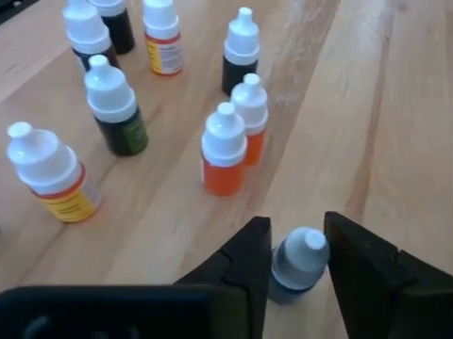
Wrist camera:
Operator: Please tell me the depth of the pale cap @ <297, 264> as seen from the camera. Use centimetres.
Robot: Around 9.3 centimetres.
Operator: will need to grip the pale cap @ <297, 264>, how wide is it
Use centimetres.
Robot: Looks like 1.7 centimetres.
